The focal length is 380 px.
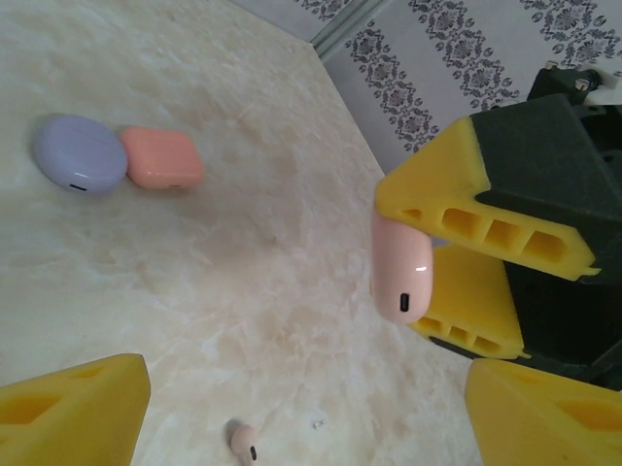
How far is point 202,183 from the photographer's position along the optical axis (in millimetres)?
310

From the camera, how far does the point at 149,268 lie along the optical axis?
0.237m

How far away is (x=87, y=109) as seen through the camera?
25.8 cm

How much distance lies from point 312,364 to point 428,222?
21.8 centimetres

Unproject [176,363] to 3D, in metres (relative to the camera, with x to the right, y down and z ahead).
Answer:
(-0.074, 0.074, 0.221)

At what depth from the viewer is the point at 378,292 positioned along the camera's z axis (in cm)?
13.4

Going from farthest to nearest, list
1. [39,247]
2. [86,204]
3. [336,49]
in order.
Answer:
1. [336,49]
2. [86,204]
3. [39,247]

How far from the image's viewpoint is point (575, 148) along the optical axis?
10.5 cm

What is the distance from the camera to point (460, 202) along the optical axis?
108 mm

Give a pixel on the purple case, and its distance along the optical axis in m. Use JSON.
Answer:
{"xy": [79, 154], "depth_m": 0.213}

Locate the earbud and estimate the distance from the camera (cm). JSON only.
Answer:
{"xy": [241, 440], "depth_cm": 21.9}

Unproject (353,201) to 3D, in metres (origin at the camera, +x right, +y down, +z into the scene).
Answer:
(0.066, -0.047, 0.518)

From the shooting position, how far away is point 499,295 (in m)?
0.159

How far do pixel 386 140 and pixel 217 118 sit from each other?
0.446m

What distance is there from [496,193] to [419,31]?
69.3 cm

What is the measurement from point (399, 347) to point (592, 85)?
1.054ft

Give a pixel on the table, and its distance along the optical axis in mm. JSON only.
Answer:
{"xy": [244, 252], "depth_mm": 308}

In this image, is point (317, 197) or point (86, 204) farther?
point (317, 197)

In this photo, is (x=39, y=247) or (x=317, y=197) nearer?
(x=39, y=247)

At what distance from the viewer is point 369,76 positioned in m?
0.734
